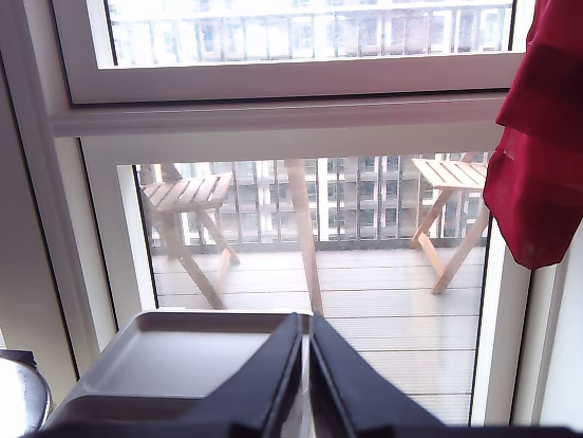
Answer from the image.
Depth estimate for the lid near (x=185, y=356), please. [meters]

Looks like 0.577 meters.

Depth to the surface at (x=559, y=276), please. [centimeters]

70.4 centimeters from the camera.

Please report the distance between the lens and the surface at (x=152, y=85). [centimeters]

67.2 centimeters, roughly.

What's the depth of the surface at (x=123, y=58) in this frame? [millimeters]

Close to 682 millimeters.

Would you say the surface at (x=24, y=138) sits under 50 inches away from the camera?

yes

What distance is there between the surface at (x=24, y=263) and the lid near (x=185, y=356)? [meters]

About 0.322 meters apart.

